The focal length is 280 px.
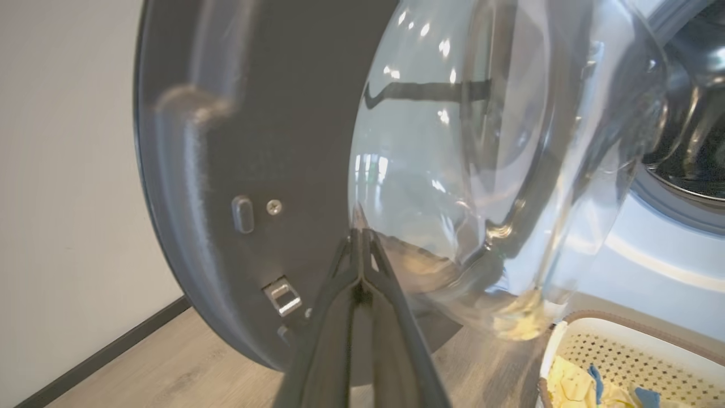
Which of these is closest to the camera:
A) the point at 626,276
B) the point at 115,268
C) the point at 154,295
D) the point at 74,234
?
the point at 626,276

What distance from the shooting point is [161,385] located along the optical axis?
0.609m

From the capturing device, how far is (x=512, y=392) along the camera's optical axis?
1.633ft

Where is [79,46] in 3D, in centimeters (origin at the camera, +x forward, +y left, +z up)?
(42.7, 47.0, 25.2)

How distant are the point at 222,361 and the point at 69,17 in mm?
735

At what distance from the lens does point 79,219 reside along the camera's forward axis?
504 millimetres

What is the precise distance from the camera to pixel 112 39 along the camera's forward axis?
1.519 ft

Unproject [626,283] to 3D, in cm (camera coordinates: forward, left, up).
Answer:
(42.9, -42.3, -13.6)

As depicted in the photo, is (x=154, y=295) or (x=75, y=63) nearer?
(x=75, y=63)

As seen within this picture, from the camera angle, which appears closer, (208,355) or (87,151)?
(87,151)

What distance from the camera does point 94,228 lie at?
0.533 m

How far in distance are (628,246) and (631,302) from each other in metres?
0.106

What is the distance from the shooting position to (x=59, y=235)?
484 mm

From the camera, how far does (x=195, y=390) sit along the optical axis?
1.962 feet

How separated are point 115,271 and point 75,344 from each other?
171 mm

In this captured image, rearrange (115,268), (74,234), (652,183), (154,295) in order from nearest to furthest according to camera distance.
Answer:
1. (652,183)
2. (74,234)
3. (115,268)
4. (154,295)

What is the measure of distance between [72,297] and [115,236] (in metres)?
0.141

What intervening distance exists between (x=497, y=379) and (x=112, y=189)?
0.846m

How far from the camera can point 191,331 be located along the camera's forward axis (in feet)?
2.412

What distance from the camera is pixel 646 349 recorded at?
1.347ft

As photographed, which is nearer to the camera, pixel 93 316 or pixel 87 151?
pixel 87 151

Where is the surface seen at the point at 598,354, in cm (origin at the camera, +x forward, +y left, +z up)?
(45.6, -40.3, -26.7)

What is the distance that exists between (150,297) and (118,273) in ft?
0.400
